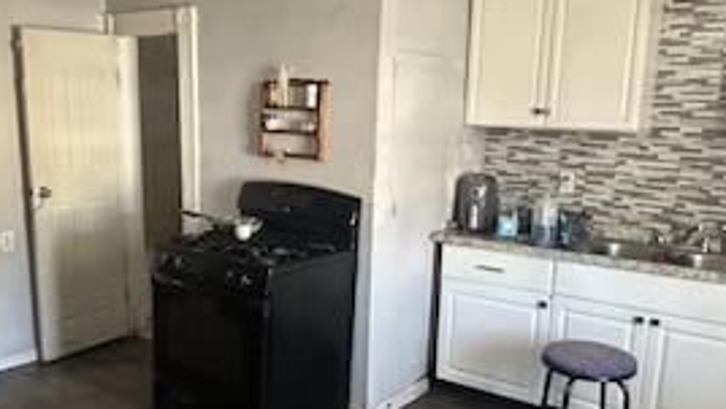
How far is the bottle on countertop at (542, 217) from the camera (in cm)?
356.3
